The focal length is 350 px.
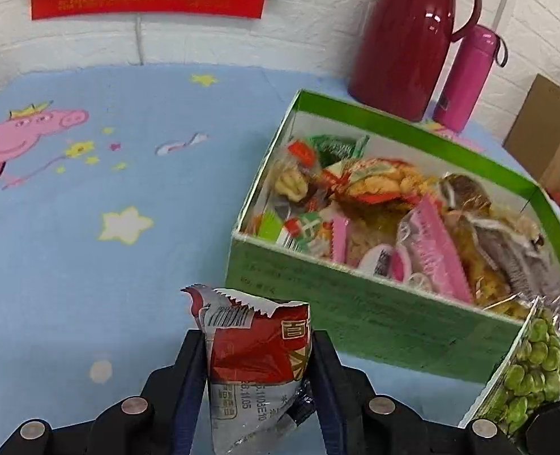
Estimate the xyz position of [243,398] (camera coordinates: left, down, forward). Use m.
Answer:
(0.011, 0.052, 0.097)

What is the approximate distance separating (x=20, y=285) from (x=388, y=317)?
0.222 meters

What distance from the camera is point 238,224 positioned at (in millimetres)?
157

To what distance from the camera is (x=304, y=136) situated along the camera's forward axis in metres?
0.335

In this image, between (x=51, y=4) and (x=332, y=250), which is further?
(x=51, y=4)

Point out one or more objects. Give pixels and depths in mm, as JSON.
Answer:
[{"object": "red thermos jug", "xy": [415, 34], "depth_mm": 428}, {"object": "pink bottle", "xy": [466, 79], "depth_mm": 483}, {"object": "green box", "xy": [376, 328], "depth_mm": 173}]

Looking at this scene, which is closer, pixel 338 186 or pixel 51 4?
pixel 338 186

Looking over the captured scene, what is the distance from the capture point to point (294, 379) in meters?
0.096

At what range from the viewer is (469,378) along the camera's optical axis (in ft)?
0.633

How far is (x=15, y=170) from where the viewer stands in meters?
0.254

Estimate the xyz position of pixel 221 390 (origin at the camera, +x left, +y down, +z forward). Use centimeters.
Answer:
(1.8, 5.0, 9.8)

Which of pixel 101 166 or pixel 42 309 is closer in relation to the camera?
pixel 42 309

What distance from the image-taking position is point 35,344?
0.506ft

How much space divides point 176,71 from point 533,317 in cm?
52.8

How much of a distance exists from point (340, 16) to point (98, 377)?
0.591m

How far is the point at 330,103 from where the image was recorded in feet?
1.011

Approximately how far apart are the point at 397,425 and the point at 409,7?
0.526 meters

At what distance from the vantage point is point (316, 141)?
0.309 m
